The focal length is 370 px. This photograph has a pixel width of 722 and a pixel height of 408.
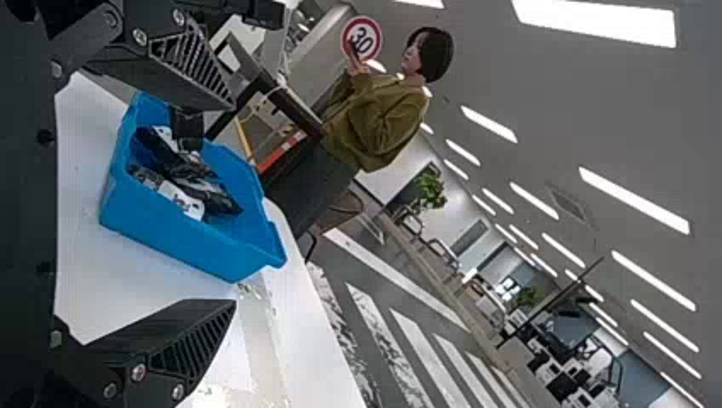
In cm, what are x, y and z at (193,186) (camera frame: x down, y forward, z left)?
(-2.5, 56.8, 26.7)

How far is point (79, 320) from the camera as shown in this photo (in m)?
0.30

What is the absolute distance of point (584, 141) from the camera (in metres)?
3.91

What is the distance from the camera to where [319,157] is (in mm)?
1582

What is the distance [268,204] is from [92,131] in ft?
1.34

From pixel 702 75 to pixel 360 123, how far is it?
89.65 inches

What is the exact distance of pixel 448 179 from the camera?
244.21 inches

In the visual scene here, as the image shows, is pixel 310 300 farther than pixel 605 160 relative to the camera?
No

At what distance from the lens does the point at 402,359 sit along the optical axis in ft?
9.94

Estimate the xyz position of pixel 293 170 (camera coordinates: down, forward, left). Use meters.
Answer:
(-0.135, 1.585, 0.313)

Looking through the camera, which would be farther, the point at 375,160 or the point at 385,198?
the point at 385,198

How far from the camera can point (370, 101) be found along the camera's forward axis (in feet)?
5.08

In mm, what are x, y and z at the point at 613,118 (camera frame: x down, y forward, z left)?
(-749, 3251, -2189)

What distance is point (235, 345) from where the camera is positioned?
41.7cm

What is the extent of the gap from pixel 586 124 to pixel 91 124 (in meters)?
4.10

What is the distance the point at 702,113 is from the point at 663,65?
0.42m

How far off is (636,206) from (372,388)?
3559 millimetres

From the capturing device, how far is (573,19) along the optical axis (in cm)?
255.9

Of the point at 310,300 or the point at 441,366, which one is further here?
the point at 441,366

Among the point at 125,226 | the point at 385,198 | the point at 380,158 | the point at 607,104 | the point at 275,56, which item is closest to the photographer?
the point at 125,226

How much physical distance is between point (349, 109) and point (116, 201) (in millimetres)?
1234

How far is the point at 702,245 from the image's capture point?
3.67m

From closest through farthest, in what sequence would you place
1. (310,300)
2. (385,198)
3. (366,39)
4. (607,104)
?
(310,300), (607,104), (366,39), (385,198)
